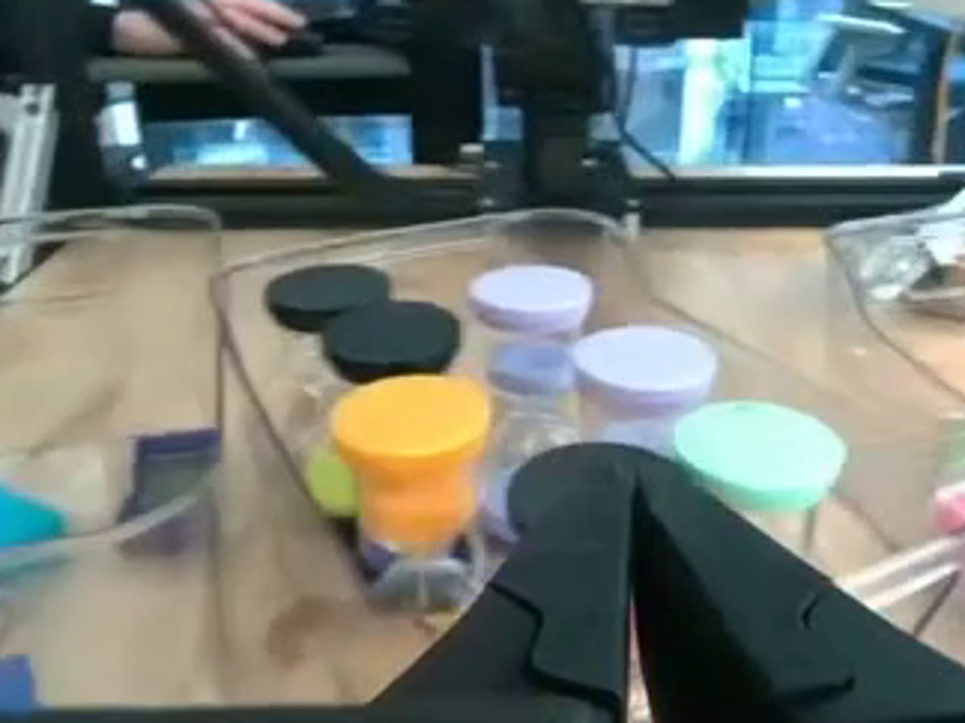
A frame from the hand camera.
If the orange-capped cylinder seen at (416, 419) started tipping sideways toward the teal cap seen at (760, 449), which side of the orange-capped cylinder seen at (416, 419), left or right as the camera sees it, would need a brace? -> right
Where would you grab the teal cap seen at (760, 449), its left or right side, to pull it in toward the middle of the image? -> left
